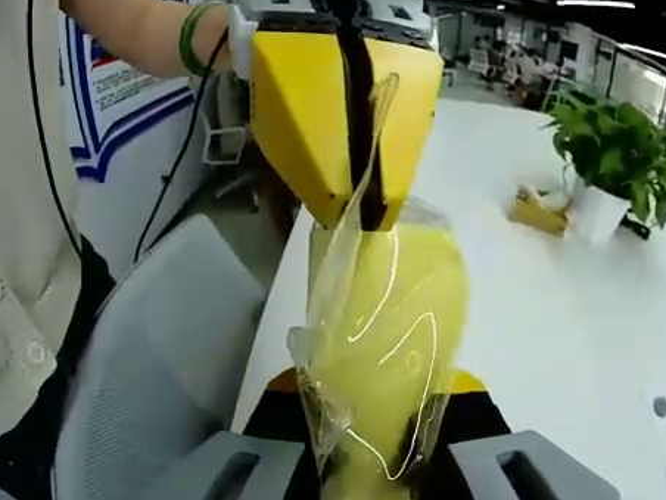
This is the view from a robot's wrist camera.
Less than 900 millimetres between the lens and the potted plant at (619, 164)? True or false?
true
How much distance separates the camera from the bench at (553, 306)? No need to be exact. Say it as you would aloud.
four hundred twelve millimetres
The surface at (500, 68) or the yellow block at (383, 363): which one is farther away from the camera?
the surface at (500, 68)
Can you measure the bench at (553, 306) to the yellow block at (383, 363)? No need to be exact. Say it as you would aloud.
four hundred eighty-nine millimetres
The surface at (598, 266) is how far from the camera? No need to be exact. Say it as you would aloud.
four hundred sixty-one millimetres
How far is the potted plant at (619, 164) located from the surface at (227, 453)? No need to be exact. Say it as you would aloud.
six hundred thirty-three millimetres
